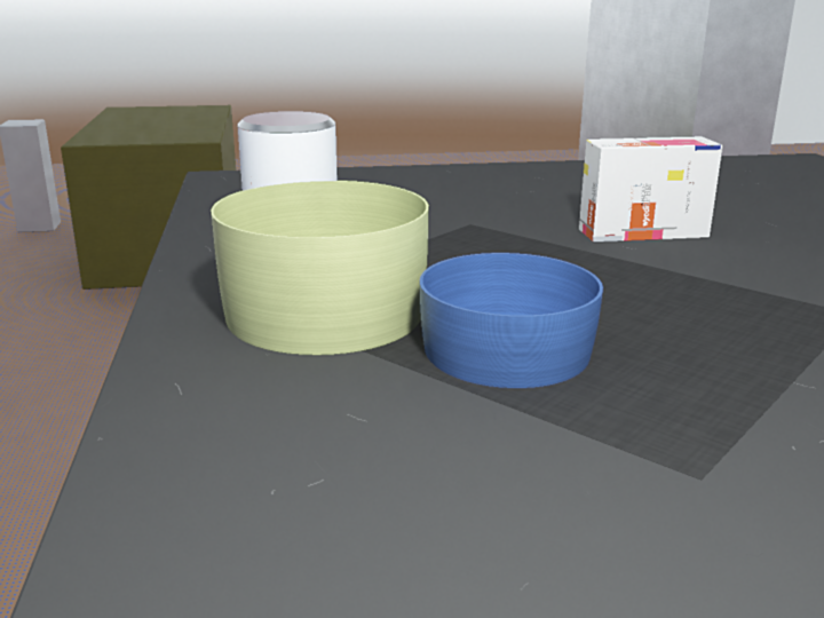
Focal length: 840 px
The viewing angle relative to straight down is 68°.
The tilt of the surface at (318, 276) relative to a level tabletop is 89°.
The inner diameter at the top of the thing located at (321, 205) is 13.6 cm.
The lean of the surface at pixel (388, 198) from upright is 0°.
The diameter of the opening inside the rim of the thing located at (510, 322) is 10.4 cm.
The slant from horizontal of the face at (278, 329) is 85°.
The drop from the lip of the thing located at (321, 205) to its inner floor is 7.1 cm.
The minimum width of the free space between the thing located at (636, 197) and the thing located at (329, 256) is 19.9 cm.
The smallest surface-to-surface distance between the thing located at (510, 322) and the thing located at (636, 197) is 18.6 cm.
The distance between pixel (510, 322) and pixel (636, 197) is 31.0 cm.
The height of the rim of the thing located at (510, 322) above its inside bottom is 4.0 cm.
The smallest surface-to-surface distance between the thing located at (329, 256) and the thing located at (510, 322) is 0.8 cm.
